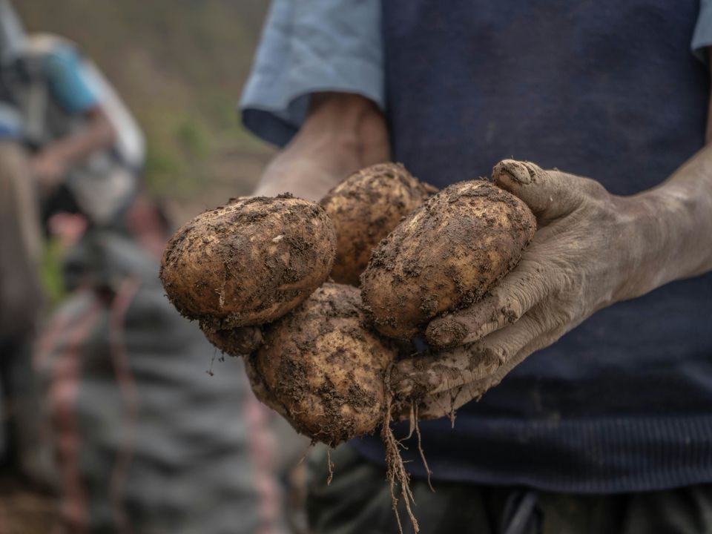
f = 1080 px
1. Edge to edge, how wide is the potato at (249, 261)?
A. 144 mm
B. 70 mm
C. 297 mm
B.
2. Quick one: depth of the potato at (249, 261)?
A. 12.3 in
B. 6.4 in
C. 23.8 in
C.
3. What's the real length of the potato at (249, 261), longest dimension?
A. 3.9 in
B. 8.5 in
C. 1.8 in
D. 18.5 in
A.
